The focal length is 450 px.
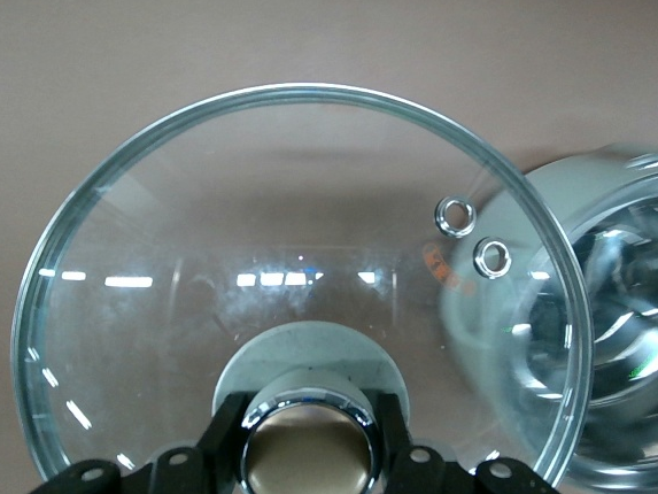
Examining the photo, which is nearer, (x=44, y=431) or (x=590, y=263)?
(x=44, y=431)

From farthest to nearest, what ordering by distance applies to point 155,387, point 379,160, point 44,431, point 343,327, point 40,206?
point 40,206
point 379,160
point 155,387
point 44,431
point 343,327

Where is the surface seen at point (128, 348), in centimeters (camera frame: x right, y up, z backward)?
(-9.3, -4.7, -20.7)

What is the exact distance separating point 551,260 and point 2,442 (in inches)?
20.06

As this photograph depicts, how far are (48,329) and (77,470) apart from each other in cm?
9.9

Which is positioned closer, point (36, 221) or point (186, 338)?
point (186, 338)

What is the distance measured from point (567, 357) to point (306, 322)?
0.122m

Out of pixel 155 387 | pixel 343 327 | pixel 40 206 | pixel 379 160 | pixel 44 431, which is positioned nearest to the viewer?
pixel 343 327

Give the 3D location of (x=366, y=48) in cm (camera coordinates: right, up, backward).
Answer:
(3.2, 16.4, -36.8)

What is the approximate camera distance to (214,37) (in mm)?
361

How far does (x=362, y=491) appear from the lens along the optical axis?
0.131 m

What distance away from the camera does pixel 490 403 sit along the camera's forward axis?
242 mm

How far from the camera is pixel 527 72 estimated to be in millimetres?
377

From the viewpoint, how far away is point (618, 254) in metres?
0.365

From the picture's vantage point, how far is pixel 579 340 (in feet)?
0.632

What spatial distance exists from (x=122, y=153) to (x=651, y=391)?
42.8 centimetres

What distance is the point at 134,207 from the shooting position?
19.3cm

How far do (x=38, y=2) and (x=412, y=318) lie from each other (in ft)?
1.231

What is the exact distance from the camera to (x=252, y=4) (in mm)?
357

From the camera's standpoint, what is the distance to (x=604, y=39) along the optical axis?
374 millimetres

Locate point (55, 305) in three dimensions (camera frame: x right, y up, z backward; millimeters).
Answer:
(-114, -24, -188)

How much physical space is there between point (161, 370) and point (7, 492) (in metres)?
0.378
